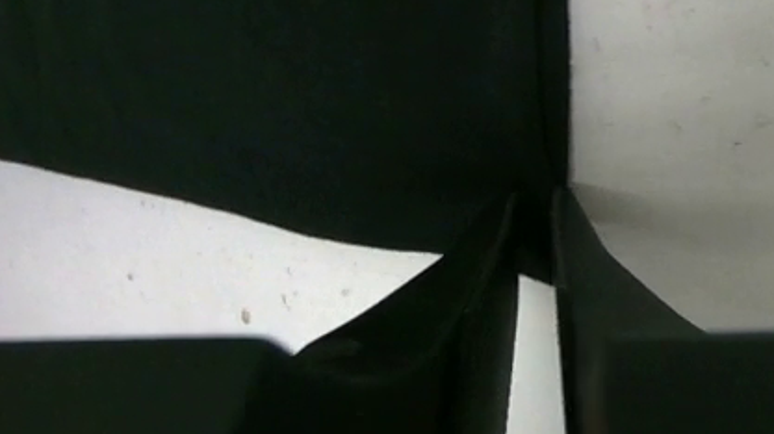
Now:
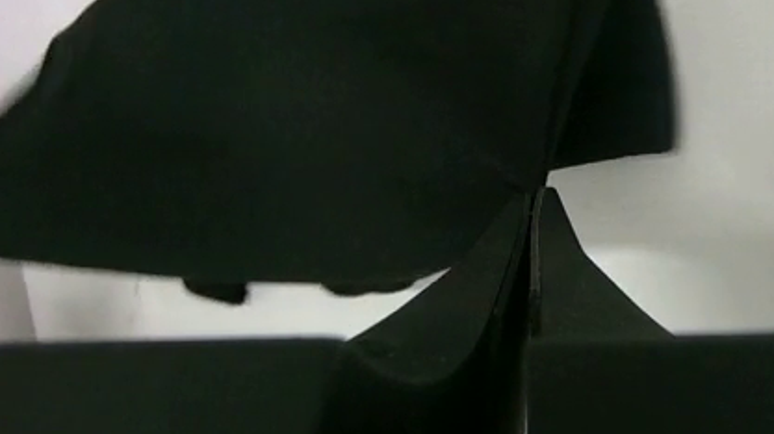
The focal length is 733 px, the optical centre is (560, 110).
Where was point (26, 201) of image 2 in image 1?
out of view
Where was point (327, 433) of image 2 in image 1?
on the gripper
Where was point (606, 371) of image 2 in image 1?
on the gripper
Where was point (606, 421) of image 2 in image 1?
on the gripper
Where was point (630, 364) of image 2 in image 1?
on the gripper
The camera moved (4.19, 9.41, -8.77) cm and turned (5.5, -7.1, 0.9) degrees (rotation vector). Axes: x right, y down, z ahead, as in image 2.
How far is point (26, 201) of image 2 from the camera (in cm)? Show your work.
In image 1: out of view, so can't triangulate
Estimated depth ≈ 35.5 cm
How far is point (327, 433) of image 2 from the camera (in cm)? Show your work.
In image 1: it moves with the camera, so can't triangulate
Estimated depth ≈ 3.3 cm
